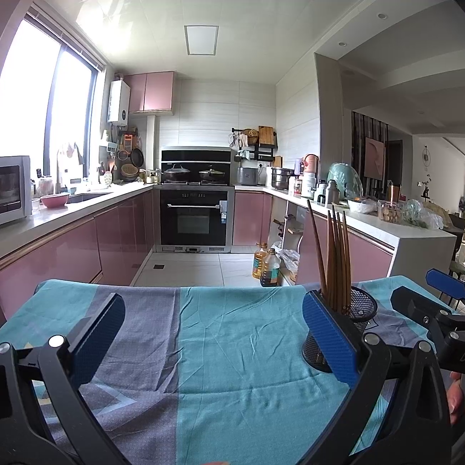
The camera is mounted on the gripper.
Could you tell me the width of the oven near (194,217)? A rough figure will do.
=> 0.9 m
